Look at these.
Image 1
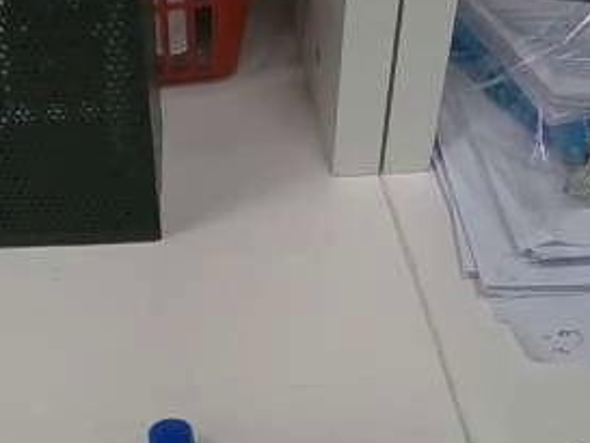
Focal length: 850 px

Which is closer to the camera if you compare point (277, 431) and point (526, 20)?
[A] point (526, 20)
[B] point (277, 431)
[B] point (277, 431)

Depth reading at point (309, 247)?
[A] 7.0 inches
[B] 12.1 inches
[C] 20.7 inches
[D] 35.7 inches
[B] 12.1 inches

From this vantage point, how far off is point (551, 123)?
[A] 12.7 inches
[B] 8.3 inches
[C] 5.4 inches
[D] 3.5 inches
[A] 12.7 inches

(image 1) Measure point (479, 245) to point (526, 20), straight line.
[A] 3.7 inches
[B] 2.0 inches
[A] 3.7 inches

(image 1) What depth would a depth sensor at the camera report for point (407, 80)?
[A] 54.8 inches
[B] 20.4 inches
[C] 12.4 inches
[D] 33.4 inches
[C] 12.4 inches

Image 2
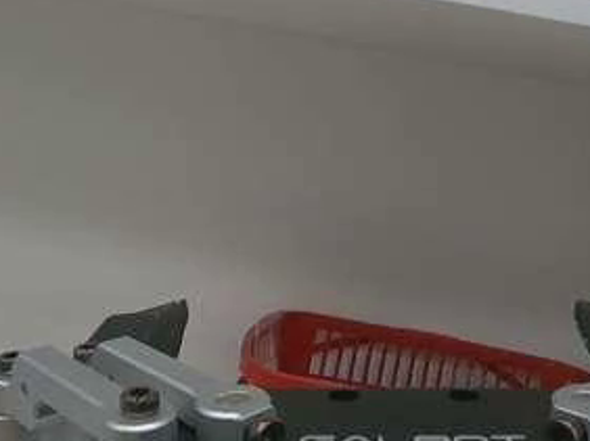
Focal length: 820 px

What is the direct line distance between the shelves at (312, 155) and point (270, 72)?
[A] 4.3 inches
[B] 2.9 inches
[B] 2.9 inches

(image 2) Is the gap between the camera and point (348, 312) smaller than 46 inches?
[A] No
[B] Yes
[B] Yes

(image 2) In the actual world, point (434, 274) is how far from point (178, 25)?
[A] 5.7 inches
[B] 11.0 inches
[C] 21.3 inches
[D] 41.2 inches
[B] 11.0 inches

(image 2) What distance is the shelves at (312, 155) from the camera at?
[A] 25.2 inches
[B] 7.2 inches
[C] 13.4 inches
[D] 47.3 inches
[A] 25.2 inches

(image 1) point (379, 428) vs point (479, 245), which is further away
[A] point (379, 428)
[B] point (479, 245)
[B] point (479, 245)

